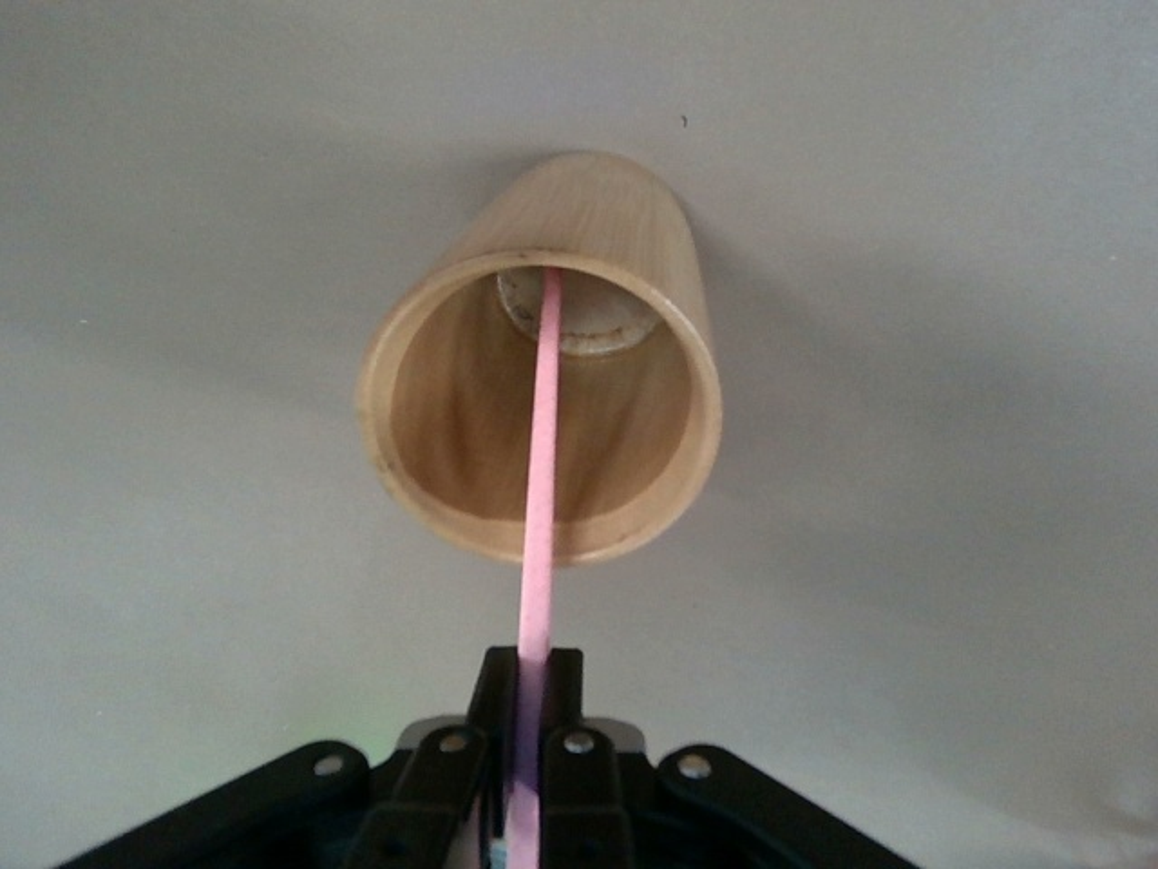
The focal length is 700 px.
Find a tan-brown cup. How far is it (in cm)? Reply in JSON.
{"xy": [447, 370], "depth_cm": 20.4}
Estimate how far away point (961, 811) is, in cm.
40.9
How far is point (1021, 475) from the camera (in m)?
0.292
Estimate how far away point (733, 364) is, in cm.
27.9
